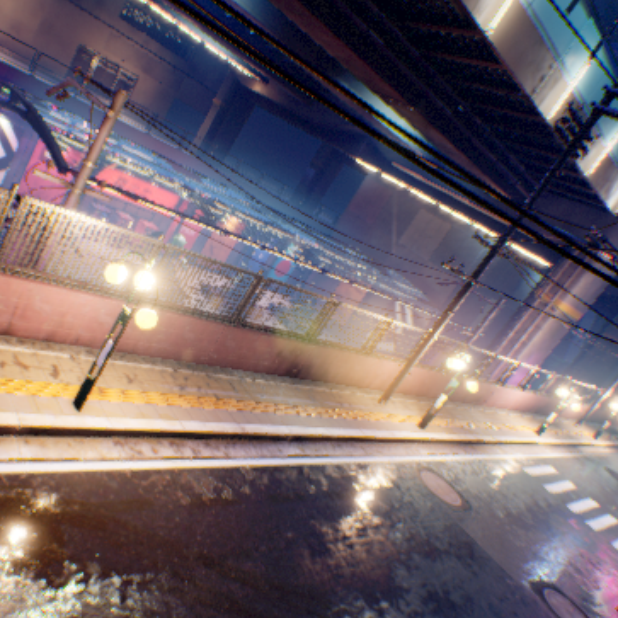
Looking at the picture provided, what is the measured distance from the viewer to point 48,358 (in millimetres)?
7989

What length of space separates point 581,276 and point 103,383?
24.2 m

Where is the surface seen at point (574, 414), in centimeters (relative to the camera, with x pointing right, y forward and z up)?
(1473, 3345, -600)

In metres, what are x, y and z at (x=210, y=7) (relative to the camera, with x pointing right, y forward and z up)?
(-5.59, 29.53, 16.62)

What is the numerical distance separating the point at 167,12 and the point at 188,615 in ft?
118

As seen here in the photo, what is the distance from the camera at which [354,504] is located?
10.2 m

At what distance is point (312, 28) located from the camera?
16156 millimetres

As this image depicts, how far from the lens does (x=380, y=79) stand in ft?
58.2

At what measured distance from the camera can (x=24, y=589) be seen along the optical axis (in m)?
4.89

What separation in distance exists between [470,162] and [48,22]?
127 ft

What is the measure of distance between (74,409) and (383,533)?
5883 millimetres

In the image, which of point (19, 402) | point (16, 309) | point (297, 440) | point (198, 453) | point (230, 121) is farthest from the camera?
point (230, 121)

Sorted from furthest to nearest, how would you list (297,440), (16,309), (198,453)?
(297,440)
(198,453)
(16,309)

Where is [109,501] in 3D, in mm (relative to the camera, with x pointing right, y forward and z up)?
(-2518, 6541, -2414)

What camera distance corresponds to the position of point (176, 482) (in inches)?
301

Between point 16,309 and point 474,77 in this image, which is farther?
point 474,77

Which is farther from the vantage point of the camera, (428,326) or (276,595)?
(428,326)

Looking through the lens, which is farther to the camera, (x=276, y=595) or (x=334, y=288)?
(x=334, y=288)

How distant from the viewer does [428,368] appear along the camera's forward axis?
17.8 meters

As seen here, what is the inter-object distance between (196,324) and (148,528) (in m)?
4.41

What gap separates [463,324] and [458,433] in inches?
1130

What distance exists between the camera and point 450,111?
2077cm

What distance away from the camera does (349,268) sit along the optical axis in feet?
148
